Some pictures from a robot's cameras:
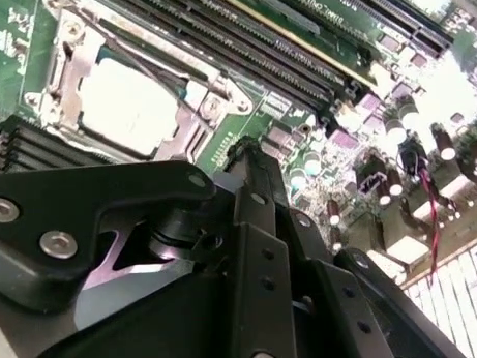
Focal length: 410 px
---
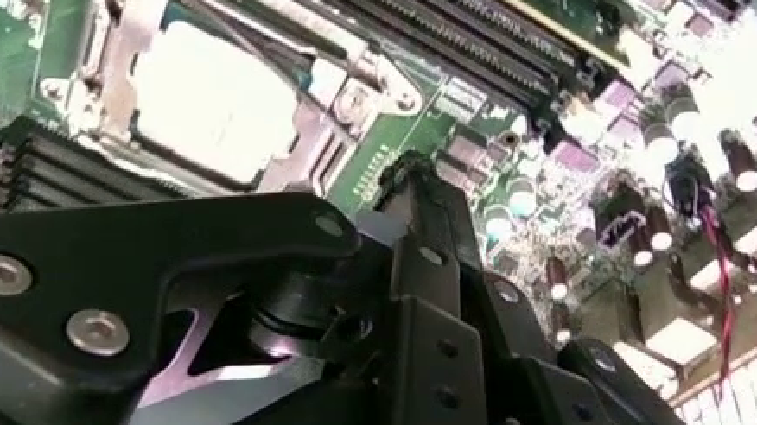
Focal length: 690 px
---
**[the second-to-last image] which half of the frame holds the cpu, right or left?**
Left

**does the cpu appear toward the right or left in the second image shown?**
Left

